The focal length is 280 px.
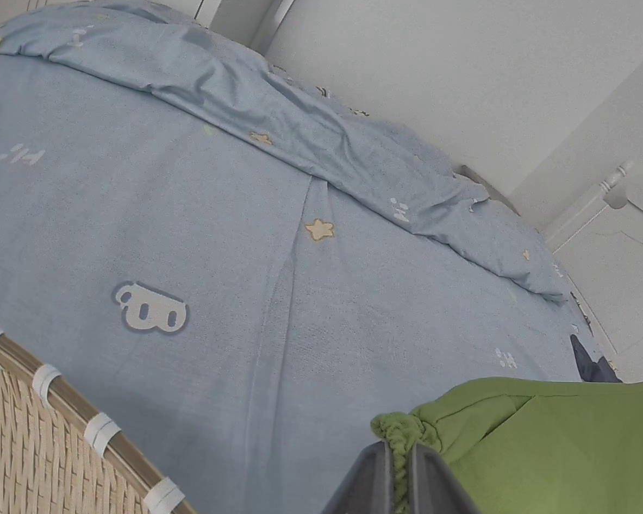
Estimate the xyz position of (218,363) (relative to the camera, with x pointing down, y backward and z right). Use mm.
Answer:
(64, -171, -67)

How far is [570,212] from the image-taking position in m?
0.955

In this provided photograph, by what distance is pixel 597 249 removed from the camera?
2.554ft

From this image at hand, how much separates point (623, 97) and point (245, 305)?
1.931 metres

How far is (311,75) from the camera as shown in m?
1.244

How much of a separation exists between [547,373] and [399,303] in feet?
1.049

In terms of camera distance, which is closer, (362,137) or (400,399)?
(400,399)

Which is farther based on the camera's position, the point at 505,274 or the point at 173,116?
the point at 505,274

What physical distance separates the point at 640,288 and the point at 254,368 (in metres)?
1.172

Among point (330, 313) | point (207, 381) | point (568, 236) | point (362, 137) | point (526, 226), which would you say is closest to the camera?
point (207, 381)

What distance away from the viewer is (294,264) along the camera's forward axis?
0.872 ft

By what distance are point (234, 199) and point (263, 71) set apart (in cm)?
29.0

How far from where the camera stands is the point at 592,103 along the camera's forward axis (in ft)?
3.351

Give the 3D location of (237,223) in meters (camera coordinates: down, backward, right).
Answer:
(-0.032, -0.270, -0.079)

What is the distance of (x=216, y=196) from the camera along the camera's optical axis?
0.931 ft

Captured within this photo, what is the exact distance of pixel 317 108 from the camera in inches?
16.98

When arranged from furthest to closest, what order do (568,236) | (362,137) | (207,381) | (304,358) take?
(568,236), (362,137), (304,358), (207,381)

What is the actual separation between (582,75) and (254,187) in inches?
69.83

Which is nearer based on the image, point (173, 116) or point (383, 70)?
point (173, 116)

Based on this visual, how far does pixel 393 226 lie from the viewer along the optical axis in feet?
1.382

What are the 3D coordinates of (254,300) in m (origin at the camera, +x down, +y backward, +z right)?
(0.032, -0.219, -0.052)

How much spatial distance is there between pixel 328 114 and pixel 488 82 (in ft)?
4.022

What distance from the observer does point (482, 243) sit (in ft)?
1.617
